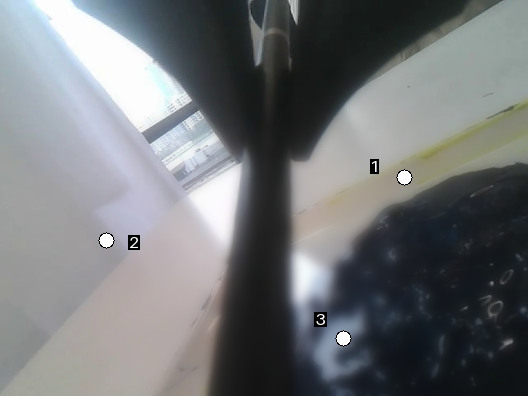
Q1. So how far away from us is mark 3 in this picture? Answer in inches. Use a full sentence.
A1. From the lens, mark 3 is about 5.7 inches away.

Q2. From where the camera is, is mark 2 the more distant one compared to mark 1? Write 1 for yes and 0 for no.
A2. 1

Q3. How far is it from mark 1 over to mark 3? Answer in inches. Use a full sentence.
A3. The actual distance between mark 1 and mark 3 is close to 3.9 inches.

